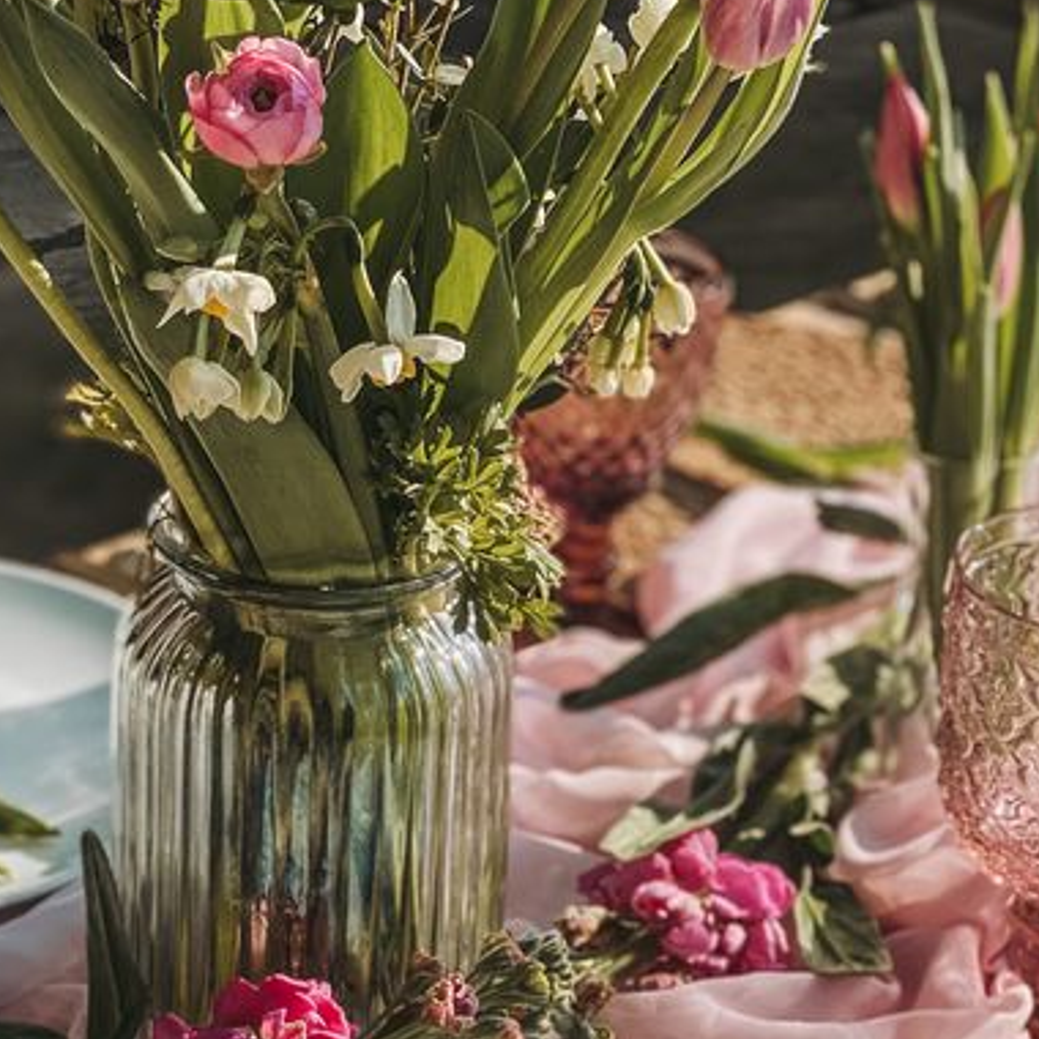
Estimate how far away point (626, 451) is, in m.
1.446
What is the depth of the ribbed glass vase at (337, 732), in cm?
104.0
